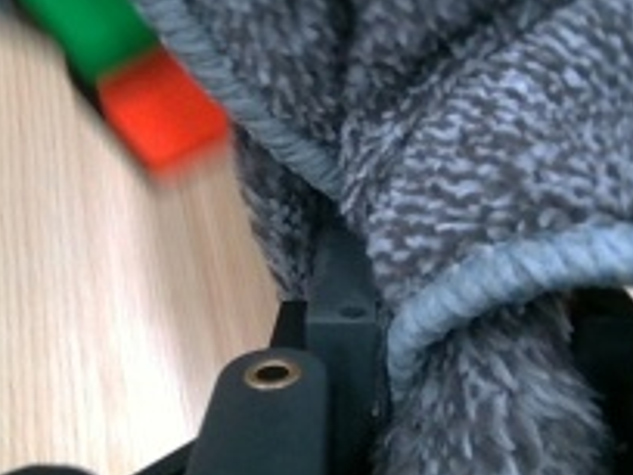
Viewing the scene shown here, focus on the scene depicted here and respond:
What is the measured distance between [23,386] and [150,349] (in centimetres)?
3.0

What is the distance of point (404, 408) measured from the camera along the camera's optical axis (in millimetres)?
75

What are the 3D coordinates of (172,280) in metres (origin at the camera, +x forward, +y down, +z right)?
(0.174, 0.011, -0.035)

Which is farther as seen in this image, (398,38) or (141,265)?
(141,265)

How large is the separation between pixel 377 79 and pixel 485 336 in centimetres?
3.3

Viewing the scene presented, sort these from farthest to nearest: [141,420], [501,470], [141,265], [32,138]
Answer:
[32,138], [141,265], [141,420], [501,470]

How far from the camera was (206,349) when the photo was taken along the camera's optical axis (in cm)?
16.3

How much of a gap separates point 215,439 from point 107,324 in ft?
0.376

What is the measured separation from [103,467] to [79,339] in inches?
1.26

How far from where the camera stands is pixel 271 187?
0.106 meters

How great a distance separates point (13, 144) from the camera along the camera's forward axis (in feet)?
0.673

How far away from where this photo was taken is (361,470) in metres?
0.077

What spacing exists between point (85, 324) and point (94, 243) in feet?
0.076

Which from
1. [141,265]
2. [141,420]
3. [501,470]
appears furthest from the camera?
[141,265]

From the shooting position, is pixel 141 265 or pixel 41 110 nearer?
pixel 141 265

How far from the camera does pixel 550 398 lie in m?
0.069

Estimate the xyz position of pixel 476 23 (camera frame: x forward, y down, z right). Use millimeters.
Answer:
(75, -25, 18)

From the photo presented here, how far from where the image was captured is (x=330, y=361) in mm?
78

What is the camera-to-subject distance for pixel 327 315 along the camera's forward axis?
78 millimetres

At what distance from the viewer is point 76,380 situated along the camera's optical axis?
6.45 inches

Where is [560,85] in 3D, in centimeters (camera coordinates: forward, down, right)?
(7.1, -1.7, 2.7)

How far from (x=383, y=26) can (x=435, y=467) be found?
49 mm

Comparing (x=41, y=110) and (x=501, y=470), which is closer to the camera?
(x=501, y=470)
